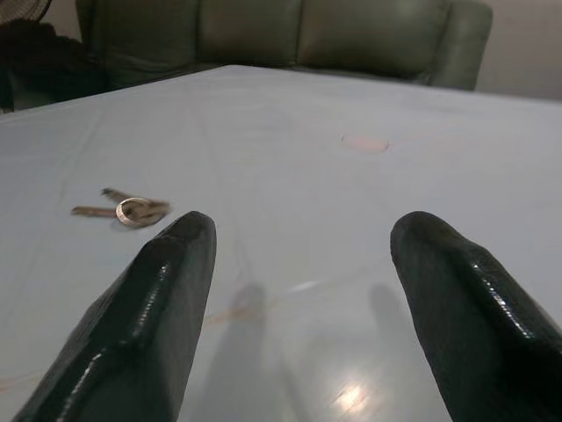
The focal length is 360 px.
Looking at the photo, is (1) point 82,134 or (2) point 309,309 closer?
(2) point 309,309

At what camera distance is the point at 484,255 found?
71 millimetres

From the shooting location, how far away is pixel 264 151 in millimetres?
337

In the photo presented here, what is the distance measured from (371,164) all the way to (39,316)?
269 millimetres

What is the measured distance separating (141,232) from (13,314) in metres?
0.073

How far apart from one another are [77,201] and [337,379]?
0.199 metres

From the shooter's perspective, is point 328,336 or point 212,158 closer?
point 328,336

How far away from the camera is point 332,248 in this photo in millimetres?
211

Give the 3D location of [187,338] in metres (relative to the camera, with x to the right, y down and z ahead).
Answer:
(-0.019, 0.027, 0.072)

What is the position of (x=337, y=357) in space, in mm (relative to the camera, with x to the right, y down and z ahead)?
(24, 63, 148)

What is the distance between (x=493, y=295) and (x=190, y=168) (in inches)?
10.28

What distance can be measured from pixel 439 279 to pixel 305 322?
98 millimetres

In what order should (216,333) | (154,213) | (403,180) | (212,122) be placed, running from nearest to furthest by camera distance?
(216,333) < (154,213) < (403,180) < (212,122)

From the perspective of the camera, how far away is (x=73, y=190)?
24.9 centimetres

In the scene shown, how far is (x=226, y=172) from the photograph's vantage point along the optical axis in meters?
0.290

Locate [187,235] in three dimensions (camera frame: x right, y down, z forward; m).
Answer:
(-0.021, 0.007, 0.082)

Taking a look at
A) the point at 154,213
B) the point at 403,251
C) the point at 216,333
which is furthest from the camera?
the point at 154,213

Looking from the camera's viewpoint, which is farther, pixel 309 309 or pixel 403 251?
pixel 309 309

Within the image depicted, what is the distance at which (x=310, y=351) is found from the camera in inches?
5.91

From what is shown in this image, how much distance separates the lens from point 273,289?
17.9 centimetres

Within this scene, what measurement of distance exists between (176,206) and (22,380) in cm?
12.7

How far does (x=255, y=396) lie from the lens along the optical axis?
0.132 m

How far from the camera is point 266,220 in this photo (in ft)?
0.762
